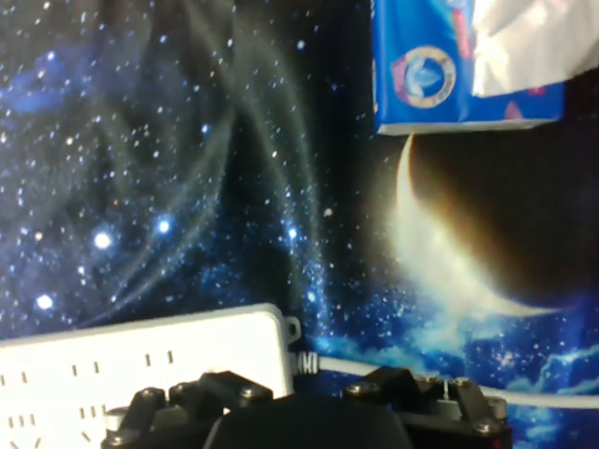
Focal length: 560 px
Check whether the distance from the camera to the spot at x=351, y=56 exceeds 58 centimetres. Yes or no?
No
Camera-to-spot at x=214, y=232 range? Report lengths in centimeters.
34.0 centimetres
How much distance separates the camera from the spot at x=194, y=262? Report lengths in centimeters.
34.2 centimetres
